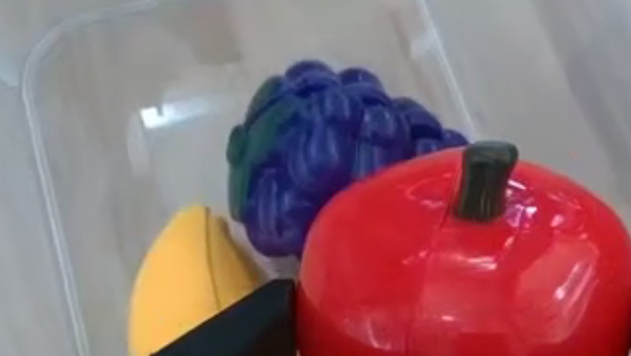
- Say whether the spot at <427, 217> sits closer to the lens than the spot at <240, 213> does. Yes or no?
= yes
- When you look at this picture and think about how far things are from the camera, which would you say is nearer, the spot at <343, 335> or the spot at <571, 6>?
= spot at <343, 335>
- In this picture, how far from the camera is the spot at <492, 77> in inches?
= 7.4
